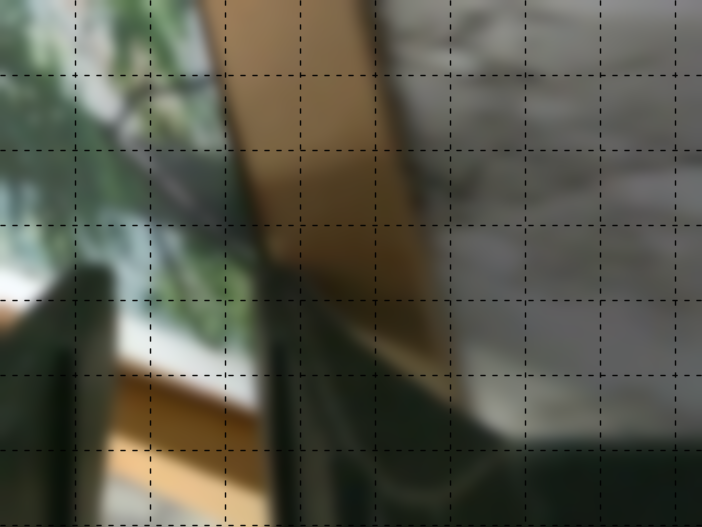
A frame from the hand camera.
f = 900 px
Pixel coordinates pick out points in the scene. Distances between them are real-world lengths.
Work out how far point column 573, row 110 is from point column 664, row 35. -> 0.6 inches
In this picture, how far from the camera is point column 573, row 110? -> 4.3 inches
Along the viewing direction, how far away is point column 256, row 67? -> 5.2 inches
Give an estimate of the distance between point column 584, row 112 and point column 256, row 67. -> 1.9 inches
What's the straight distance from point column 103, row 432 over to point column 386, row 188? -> 2.1 inches
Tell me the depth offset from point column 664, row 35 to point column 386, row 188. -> 1.3 inches
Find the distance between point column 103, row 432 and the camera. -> 5.0 inches
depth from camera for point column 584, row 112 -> 4.3 inches
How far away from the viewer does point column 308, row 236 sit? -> 5.7 inches
